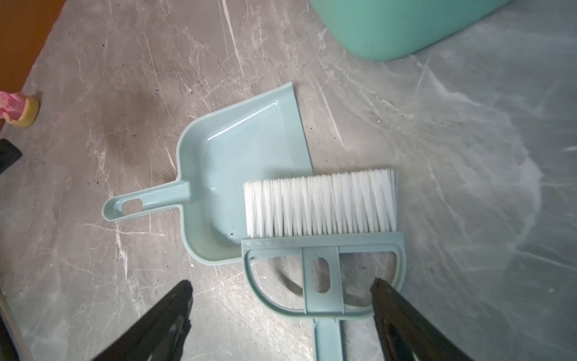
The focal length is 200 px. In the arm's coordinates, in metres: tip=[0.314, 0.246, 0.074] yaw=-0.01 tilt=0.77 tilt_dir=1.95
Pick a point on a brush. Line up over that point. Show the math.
Brush: at (322, 203)
Spot straight below the gripper: (304, 269)
Offset right in the image ≈ 0.015 m
Offset up in the image ≈ 0.041 m
Image right, in the arm's axes = (cos(yaw), sin(yaw)) = (cos(-0.01), sin(-0.01)) = (1.000, -0.010)
Image up, in the arm's axes = (-sin(yaw), cos(yaw)) = (0.010, 1.000)
Move = offset right × image right + offset up × image up = 0.015 × (1.000, -0.010) + 0.041 × (0.010, 1.000) = (0.015, 0.041) m
Target = tip + move = (0.314, 0.246) + (0.015, 0.041) = (0.329, 0.287) m
Length of the move = √(0.015² + 0.041²) = 0.044 m
Lined up before the move (within 0.02 m)? 0.044 ≥ 0.02, so no
